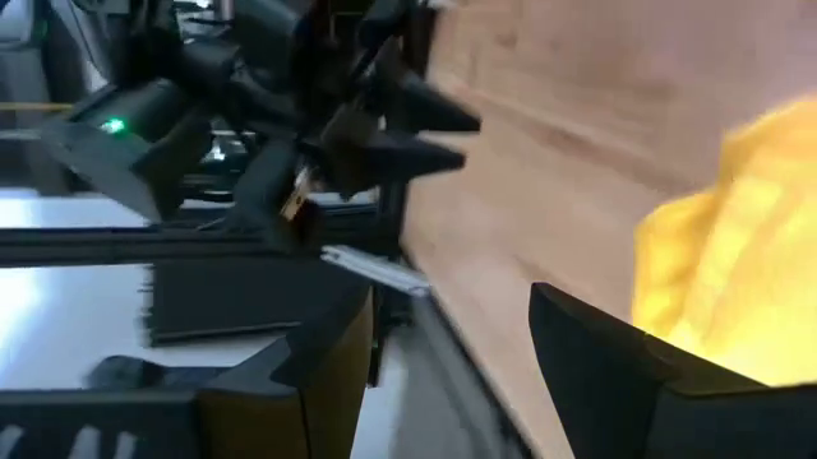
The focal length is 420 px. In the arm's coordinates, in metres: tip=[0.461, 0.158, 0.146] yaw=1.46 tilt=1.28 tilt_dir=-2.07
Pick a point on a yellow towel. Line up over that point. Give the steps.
Yellow towel: at (724, 292)
Spot straight below the gripper: (814, 283)
Gap right in the picture ≈ -0.027 m
Gap up in the picture ≈ -0.006 m
Picture right, in the arm's axes = (cos(yaw), sin(yaw)) = (cos(1.46), sin(1.46)) = (0.111, 0.994)
Picture up, in the arm's axes = (-sin(yaw), cos(yaw)) = (-0.994, 0.111)
Move = gap right × picture right + gap up × picture up = -0.027 × (0.111, 0.994) + (-0.006) × (-0.994, 0.111) = (0.003, -0.028) m
Target = tip + move = (0.461, 0.158) + (0.003, -0.028) = (0.464, 0.130) m
Length of the move = √(0.003² + (-0.028)²) = 0.028 m
Lined up to begin with (within 0.02 m)? 0.028 ≥ 0.02, so no
